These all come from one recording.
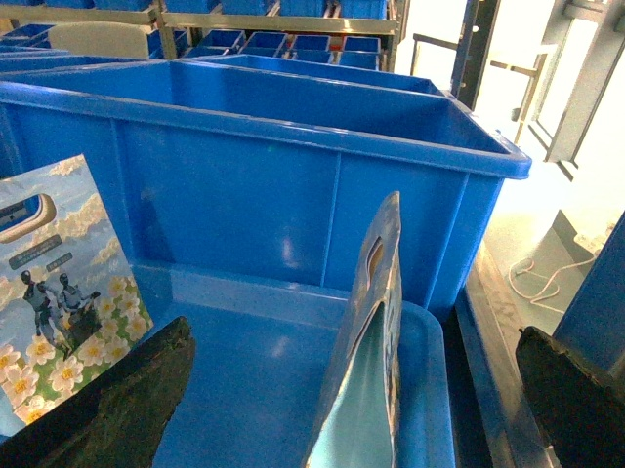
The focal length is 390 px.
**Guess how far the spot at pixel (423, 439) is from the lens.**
about 250mm

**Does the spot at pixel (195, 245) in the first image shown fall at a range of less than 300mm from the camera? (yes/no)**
no

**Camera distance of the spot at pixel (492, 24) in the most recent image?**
about 701mm

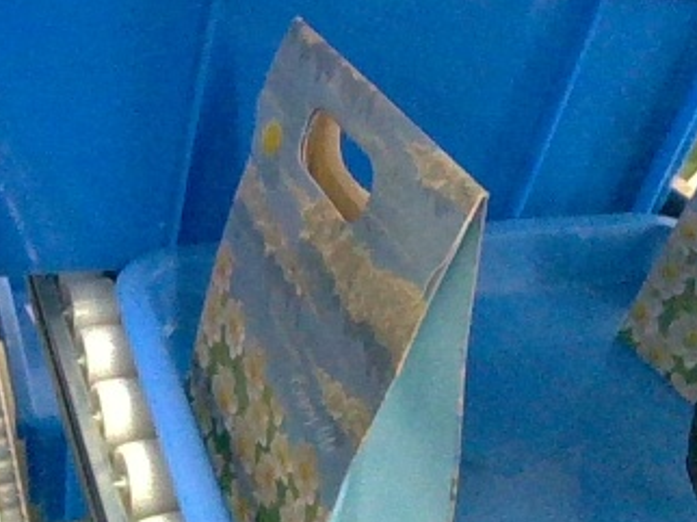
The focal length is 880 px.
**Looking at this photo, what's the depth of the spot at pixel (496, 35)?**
about 402mm

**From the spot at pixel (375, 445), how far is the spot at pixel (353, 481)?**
about 13mm

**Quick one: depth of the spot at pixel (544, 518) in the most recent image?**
about 332mm

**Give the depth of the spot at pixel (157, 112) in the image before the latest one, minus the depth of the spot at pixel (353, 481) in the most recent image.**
74mm

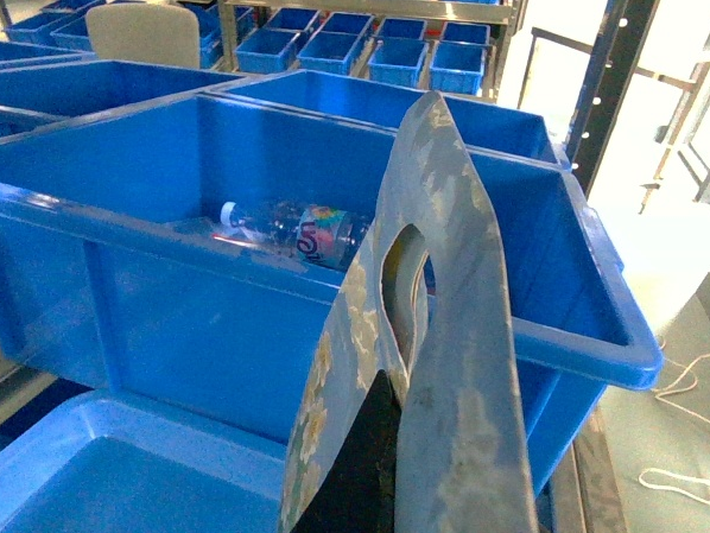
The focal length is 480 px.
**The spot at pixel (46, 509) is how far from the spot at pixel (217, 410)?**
about 124mm

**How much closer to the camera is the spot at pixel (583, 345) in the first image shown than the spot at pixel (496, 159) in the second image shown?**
231mm

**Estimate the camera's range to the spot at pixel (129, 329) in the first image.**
about 320mm

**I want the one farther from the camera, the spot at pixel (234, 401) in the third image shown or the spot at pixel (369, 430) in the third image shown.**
the spot at pixel (234, 401) in the third image shown

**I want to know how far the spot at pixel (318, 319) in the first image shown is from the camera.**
about 361mm

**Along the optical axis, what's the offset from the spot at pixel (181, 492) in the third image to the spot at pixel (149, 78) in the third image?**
about 586mm

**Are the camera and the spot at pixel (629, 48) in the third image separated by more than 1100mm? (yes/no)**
no

